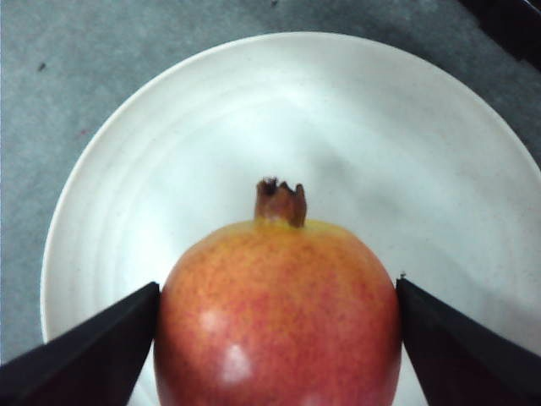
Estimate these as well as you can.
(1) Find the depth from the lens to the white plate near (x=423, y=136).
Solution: 15.8 centimeters
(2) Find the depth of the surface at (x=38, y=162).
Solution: 18.4 centimeters
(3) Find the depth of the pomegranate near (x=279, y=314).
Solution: 9.2 centimeters
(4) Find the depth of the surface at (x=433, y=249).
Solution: 15.8 centimeters
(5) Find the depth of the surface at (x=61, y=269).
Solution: 16.2 centimeters
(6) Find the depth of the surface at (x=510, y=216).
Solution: 15.4 centimeters
